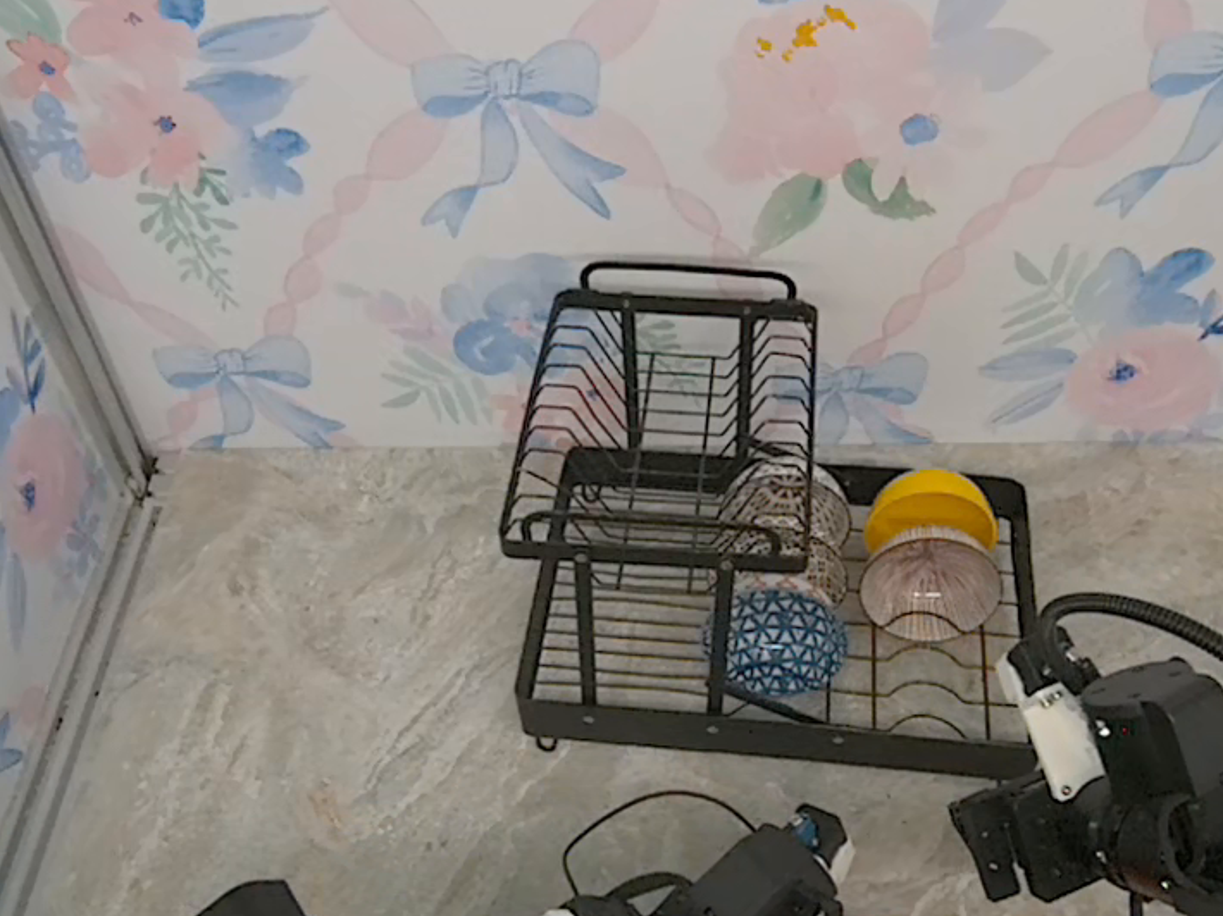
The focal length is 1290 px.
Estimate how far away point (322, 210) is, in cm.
105.8
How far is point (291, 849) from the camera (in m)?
0.973
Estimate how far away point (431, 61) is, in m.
0.965
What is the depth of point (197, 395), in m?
1.207
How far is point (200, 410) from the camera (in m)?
1.223
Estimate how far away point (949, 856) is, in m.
0.971
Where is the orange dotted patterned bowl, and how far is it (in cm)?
(807, 557), 84.3 cm
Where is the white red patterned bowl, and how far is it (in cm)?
(801, 520), 84.6 cm
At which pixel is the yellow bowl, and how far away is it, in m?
(922, 498), 1.073 m
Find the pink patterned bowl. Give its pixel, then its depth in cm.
(931, 584), 109.8 cm
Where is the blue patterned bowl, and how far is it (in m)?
(786, 644), 1.057 m
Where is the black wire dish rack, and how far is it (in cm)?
(700, 581), 88.8 cm
